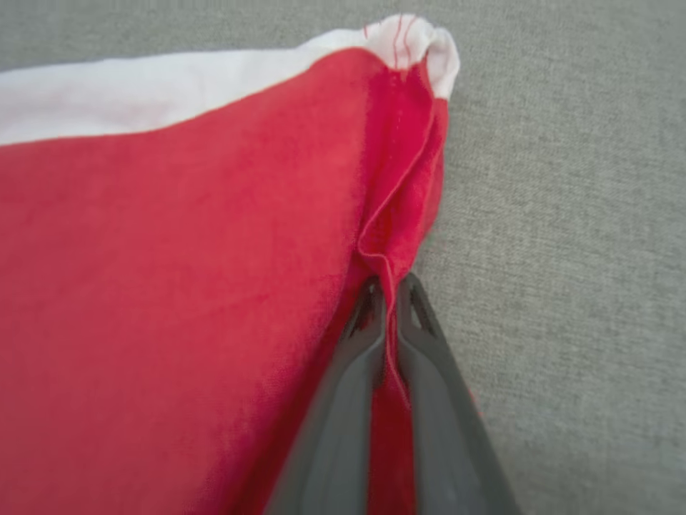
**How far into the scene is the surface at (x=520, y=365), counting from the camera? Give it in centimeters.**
9.2 centimeters

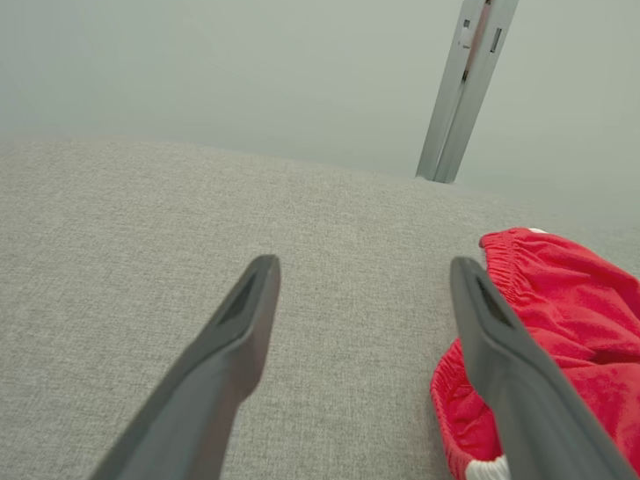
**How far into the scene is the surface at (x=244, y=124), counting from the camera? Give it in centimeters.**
75.2 centimeters

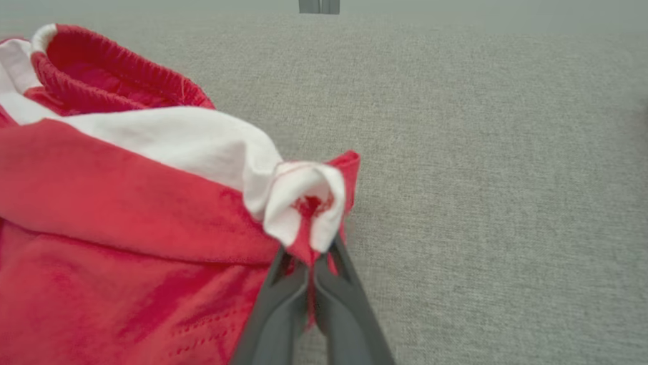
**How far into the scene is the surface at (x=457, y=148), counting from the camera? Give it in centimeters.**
21.8 centimeters

